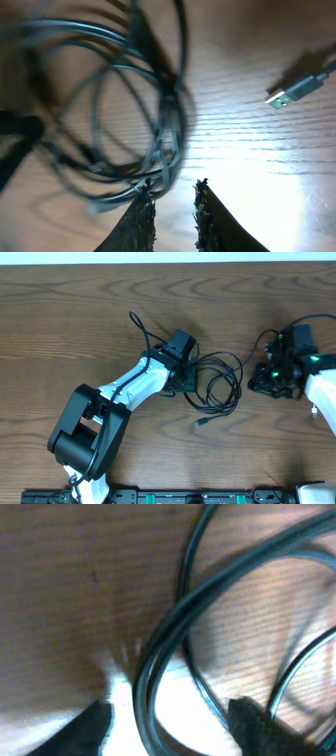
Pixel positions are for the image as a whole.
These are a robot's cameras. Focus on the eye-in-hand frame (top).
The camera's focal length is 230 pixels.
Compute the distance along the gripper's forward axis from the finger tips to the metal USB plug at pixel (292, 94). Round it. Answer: 0.07m in the pointing direction.
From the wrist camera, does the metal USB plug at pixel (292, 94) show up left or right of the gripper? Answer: Pretty sure it's right.
